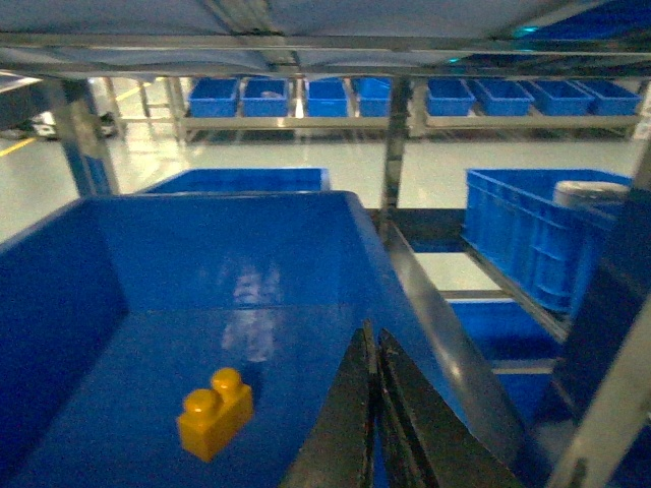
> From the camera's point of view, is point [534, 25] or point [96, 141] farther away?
point [96, 141]
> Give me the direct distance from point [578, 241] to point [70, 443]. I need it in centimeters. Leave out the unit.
64.6
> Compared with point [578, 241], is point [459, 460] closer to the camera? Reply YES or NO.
YES.
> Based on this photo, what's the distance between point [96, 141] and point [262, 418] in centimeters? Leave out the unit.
72.3
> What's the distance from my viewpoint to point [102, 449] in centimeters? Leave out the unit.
37.1
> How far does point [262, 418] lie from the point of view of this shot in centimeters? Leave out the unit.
40.4
